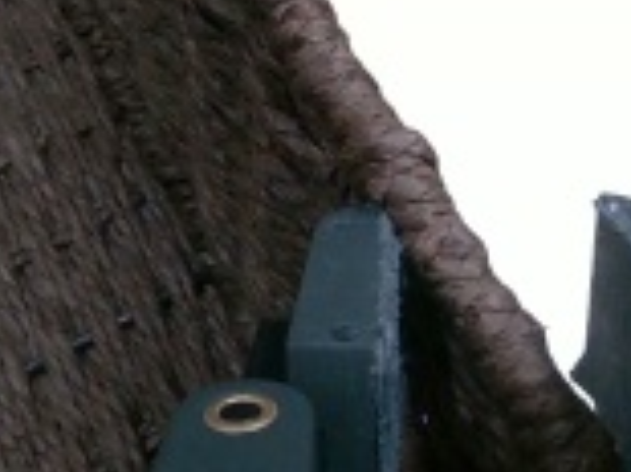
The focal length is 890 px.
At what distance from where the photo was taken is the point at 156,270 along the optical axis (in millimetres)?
226

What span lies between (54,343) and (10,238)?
0.03m

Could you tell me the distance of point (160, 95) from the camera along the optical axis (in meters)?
0.21

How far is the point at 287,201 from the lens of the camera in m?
0.17

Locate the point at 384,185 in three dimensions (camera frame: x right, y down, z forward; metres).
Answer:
(0.009, -0.006, 0.109)

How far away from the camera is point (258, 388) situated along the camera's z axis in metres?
0.07

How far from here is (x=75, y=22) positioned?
25.2 centimetres

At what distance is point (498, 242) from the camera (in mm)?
240

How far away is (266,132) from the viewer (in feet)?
0.53

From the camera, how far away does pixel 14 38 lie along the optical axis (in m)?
0.25

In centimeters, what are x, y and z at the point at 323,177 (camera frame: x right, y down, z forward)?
(0.2, -0.9, 13.4)

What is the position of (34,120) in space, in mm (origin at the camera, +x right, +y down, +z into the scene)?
(-73, -31, 241)

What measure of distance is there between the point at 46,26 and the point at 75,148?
4.1 cm

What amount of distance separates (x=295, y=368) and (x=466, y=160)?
0.18m

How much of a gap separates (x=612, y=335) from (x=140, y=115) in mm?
167

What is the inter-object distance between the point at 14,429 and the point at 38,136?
7.7 centimetres

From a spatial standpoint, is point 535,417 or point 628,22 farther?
point 628,22

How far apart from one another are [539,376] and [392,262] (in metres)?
0.02

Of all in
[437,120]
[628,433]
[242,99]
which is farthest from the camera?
[437,120]

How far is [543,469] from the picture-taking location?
87 millimetres

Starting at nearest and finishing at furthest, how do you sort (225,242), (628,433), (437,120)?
(628,433) < (225,242) < (437,120)

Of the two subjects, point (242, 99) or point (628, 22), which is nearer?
point (242, 99)
